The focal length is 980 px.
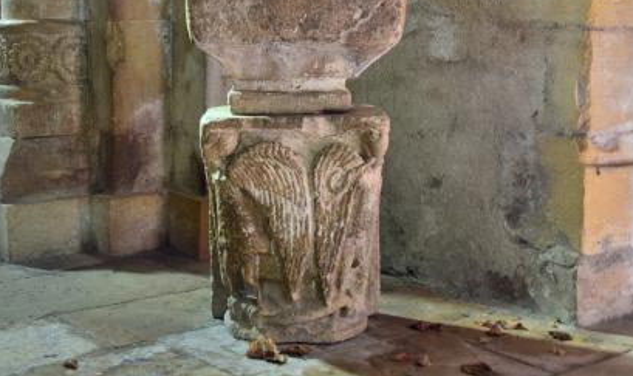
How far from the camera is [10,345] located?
122 inches

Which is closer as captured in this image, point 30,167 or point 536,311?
point 536,311

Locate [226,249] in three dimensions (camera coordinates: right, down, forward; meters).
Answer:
(-0.28, 0.20, 3.09)

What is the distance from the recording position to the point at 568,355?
308 centimetres

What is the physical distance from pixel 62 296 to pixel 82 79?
3.65 ft

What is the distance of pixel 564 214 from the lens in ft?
11.0

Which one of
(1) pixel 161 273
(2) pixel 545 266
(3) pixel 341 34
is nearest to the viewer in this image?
(3) pixel 341 34

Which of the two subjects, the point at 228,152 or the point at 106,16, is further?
the point at 106,16

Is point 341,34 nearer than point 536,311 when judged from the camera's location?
Yes

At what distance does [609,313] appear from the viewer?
11.2ft

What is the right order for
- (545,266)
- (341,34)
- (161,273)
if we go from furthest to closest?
(161,273) → (545,266) → (341,34)

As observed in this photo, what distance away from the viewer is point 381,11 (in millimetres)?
2922

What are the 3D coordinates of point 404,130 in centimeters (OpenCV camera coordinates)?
(35, -23, 387)

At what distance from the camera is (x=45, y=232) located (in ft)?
14.1

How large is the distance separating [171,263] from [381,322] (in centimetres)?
122

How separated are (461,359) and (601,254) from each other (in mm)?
696

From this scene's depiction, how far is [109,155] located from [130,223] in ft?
1.07

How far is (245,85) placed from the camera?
3.00 metres

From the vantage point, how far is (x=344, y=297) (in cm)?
314

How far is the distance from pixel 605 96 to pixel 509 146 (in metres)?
0.38

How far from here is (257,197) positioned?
117 inches

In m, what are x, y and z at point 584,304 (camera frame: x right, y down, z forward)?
(0.91, 0.39, 3.35)

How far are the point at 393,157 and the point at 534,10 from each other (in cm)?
87
